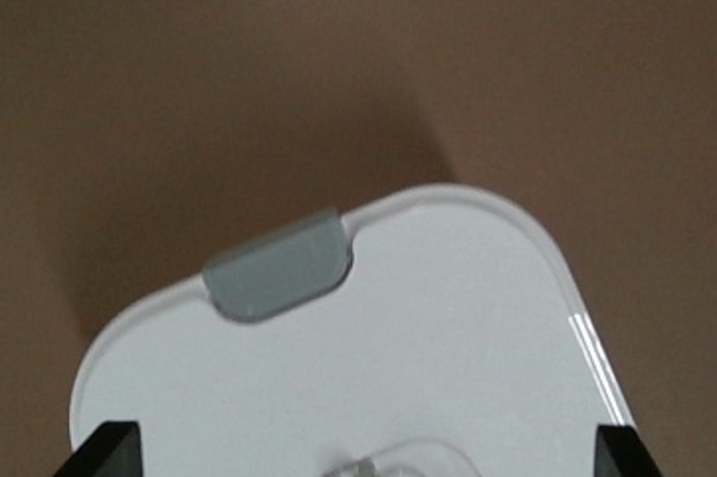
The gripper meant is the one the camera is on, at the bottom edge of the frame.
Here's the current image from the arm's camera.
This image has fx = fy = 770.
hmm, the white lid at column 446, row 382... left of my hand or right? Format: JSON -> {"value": "right"}
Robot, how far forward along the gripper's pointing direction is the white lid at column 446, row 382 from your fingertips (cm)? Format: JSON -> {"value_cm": 17.5}
